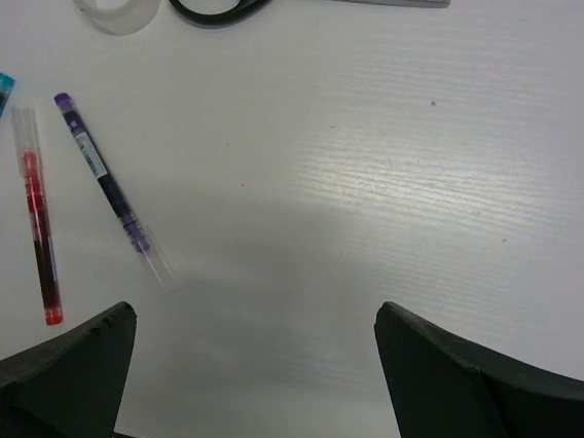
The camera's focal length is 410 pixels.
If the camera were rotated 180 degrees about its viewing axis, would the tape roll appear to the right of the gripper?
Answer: Yes
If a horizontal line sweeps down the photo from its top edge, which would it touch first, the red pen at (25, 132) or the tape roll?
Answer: The tape roll
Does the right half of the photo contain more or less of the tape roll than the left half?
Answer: Less
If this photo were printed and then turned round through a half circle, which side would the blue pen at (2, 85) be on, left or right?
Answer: Right
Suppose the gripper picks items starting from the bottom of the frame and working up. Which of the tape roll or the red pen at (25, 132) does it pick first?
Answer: The red pen
